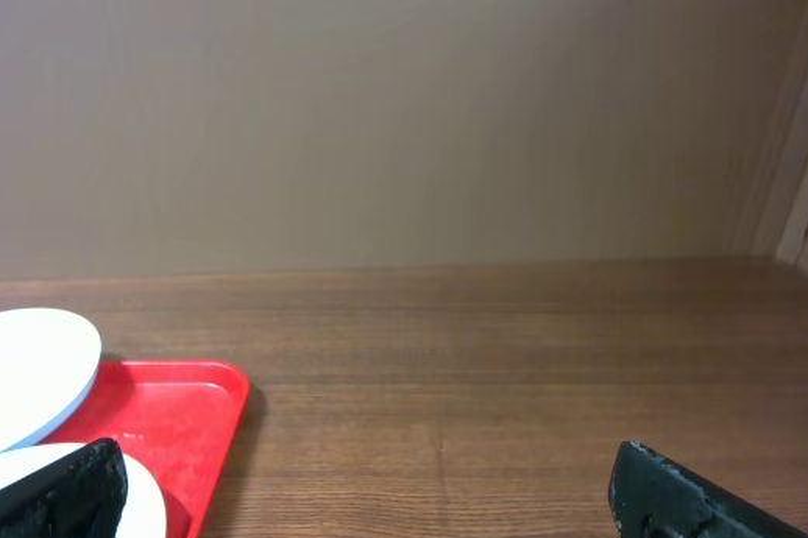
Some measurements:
Prompt: Determine if the tray at (163,404) is positioned left of the end effector.
Response: yes

Prompt: Estimate the camera's range to the tray at (163,404). Answer in millimetres. Digits only.
Response: 397

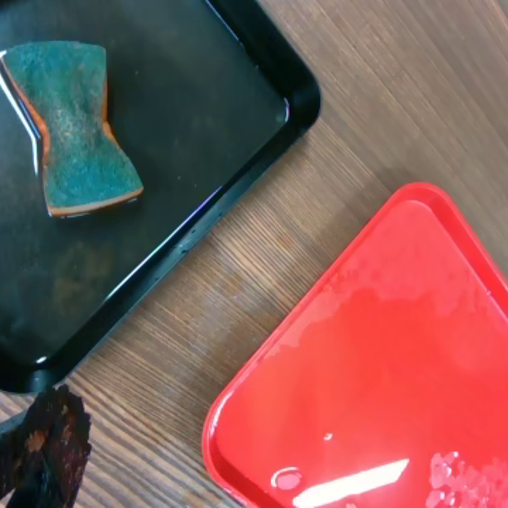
Prompt: Determine if the tray at (10,282) is positioned left of the end effector.
Response: yes

Prompt: Estimate the camera's range to the tray at (10,282). Answer in millimetres. Digits only.
Response: 269

